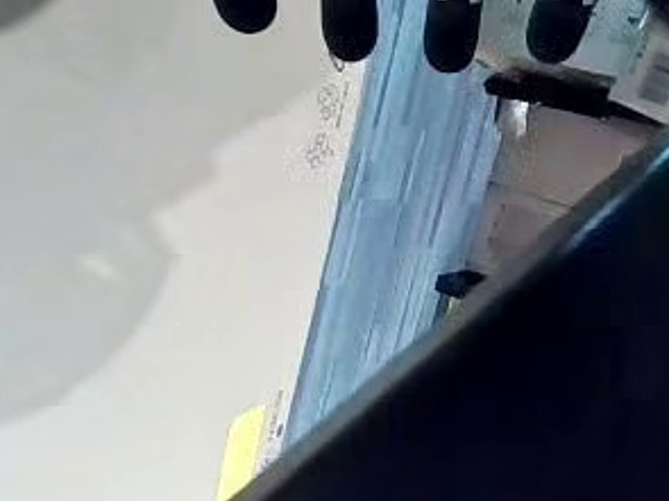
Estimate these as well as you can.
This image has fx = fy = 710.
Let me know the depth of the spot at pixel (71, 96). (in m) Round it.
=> approx. 0.28 m
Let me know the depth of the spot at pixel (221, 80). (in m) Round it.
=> approx. 0.34 m
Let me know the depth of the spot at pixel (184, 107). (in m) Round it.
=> approx. 0.33 m
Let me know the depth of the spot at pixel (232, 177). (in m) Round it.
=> approx. 0.37 m
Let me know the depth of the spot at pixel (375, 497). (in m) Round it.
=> approx. 0.08 m
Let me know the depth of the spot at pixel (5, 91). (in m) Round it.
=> approx. 0.26 m
